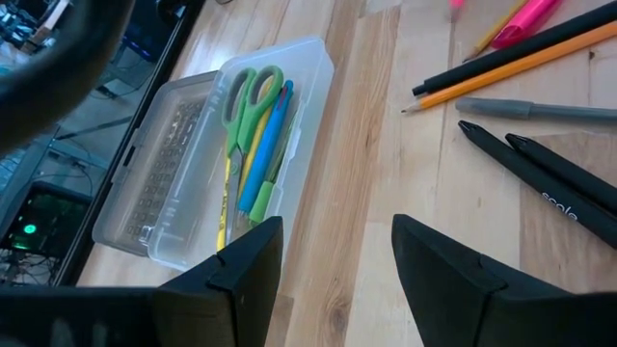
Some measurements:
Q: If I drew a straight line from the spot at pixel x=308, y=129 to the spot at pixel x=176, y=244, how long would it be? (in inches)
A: 6.5 inches
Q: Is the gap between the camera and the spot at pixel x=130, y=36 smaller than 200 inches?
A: Yes
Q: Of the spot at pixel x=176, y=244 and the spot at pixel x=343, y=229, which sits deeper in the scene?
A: The spot at pixel x=176, y=244
